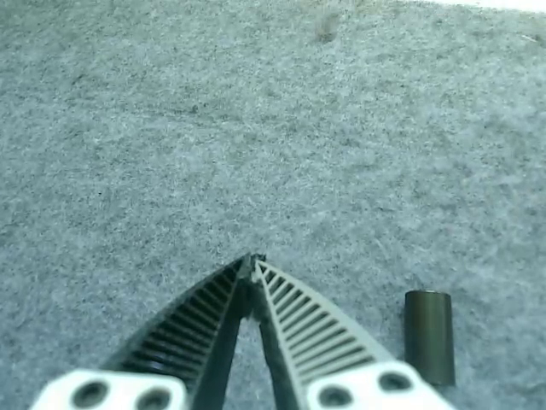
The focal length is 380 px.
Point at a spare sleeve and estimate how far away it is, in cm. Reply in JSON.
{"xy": [427, 337], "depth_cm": 14.7}
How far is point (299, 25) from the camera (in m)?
0.24
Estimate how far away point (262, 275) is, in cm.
11.9
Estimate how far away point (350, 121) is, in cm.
20.9
